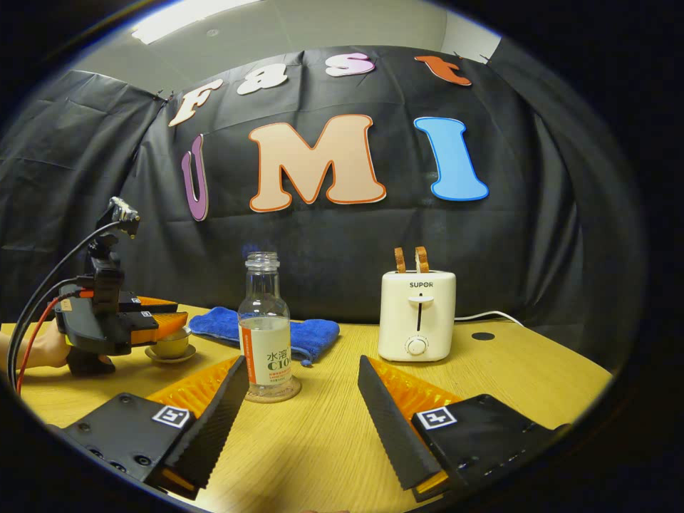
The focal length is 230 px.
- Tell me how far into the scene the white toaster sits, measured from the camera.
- Maybe 33.8 centimetres.
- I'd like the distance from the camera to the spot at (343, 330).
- I'd say 57.9 centimetres.
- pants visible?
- no
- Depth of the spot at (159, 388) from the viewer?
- It's about 19.1 centimetres away.
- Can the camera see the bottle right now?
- yes
